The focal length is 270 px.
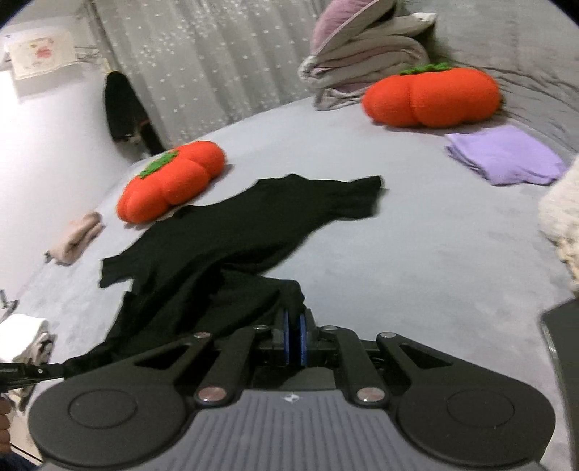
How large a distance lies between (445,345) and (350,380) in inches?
7.27

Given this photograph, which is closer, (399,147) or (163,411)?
(163,411)

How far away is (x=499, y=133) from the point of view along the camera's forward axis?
369mm

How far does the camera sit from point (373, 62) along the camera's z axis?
0.822m

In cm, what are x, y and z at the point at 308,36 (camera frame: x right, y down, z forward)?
(16.0, -191.8, 185.0)

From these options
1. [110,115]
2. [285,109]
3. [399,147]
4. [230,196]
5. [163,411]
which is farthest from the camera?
[110,115]

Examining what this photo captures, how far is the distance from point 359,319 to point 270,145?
2.302 ft

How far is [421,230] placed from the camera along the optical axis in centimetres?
30.8

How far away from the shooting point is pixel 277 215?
43.8 centimetres

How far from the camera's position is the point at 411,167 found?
42.8 cm

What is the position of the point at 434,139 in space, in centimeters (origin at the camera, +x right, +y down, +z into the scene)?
(30.8, -23.9, 48.3)

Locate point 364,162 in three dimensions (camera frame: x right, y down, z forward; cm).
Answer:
(14.6, -17.2, 49.6)

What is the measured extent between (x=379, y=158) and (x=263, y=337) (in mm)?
486

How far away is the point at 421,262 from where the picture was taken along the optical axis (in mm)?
272

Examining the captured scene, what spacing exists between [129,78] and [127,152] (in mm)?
839

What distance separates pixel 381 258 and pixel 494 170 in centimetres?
24.6

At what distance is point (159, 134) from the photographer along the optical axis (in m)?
2.453

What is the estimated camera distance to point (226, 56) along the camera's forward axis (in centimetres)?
195.9

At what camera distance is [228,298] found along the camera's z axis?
29.3cm

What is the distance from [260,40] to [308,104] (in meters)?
1.384

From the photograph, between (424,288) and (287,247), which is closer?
(424,288)

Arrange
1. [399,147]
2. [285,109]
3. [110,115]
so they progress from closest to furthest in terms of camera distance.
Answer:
1. [399,147]
2. [285,109]
3. [110,115]

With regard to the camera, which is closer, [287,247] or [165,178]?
[287,247]
